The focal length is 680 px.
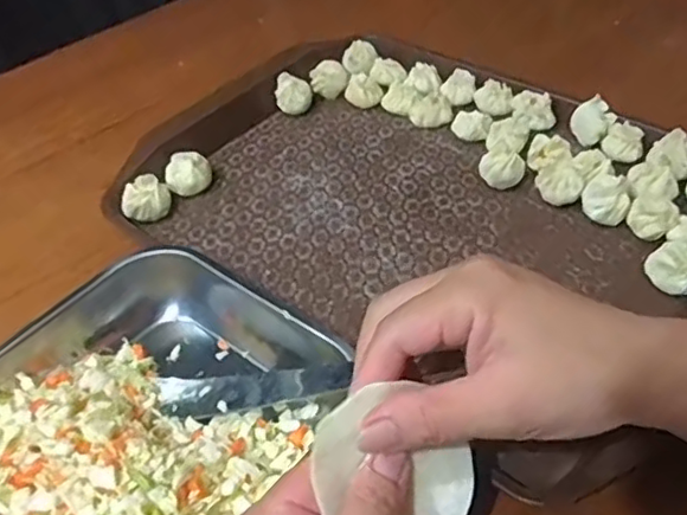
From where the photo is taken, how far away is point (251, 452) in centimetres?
34.5

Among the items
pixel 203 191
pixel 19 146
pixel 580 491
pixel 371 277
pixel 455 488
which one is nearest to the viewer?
pixel 455 488

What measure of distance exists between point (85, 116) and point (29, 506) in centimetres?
38.8

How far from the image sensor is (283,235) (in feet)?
1.531

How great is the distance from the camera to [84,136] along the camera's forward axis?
0.589 metres

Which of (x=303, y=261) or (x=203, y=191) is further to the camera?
(x=203, y=191)

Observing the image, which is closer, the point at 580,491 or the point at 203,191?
the point at 580,491

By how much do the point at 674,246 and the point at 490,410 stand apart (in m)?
0.210

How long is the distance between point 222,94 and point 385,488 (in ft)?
1.298

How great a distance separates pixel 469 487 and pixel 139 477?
5.98 inches

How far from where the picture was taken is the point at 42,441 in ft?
1.123

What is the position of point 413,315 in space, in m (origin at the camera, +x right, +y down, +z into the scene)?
(0.027, 0.022, 0.258)

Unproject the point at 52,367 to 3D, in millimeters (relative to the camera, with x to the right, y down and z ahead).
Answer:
(-167, 63, 401)

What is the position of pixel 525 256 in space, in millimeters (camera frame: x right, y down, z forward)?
(116, -1, 427)

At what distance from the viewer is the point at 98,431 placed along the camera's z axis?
33.7cm

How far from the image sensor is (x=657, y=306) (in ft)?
1.289

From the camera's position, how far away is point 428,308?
0.255 meters

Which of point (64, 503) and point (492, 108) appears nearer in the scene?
point (64, 503)

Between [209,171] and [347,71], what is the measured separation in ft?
0.517

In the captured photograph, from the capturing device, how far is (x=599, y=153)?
0.467 m

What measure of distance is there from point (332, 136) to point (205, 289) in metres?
0.191

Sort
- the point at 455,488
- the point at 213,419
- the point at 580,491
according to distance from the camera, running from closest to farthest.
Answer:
the point at 455,488 → the point at 580,491 → the point at 213,419

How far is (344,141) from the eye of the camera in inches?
21.04
